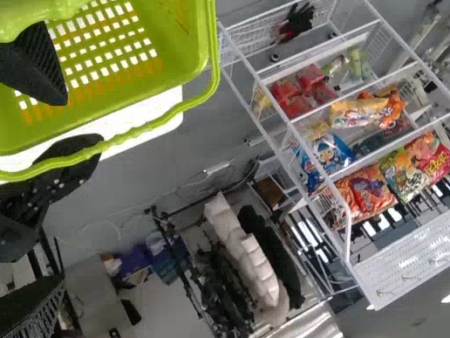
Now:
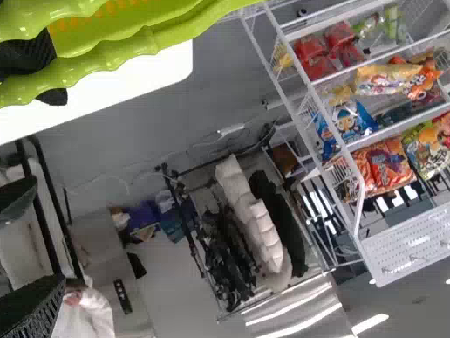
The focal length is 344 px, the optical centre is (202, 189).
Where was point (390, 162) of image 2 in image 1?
[371, 188]
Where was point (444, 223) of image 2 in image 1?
[429, 242]
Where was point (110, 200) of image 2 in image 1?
[101, 246]
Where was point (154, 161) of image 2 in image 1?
[146, 203]
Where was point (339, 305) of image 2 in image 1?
[340, 334]
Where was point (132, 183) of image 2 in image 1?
[122, 228]
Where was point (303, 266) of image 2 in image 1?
[299, 298]
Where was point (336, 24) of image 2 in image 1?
[307, 67]
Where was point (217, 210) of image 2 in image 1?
[209, 248]
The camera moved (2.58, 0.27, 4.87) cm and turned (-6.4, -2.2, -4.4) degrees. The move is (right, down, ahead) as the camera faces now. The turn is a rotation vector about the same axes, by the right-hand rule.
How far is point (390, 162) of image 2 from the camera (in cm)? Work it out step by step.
In image 1: (371, 188)
Lens distortion: small
With the camera's turn undone = (371, 188) rotated by (6.4, 2.2, 4.4) degrees = (390, 163)
Shift in y = 163 − 162 = 1 px, too small to triangulate
Estimated depth ≈ 141.6 cm
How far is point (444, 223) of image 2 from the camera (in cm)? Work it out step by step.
In image 1: (429, 242)
Lens distortion: small
With the camera's turn undone = (429, 242) rotated by (6.4, 2.2, 4.4) degrees = (442, 222)
Shift in x = 442 − 444 = -2 px, too small to triangulate
Estimated depth ≈ 141.5 cm
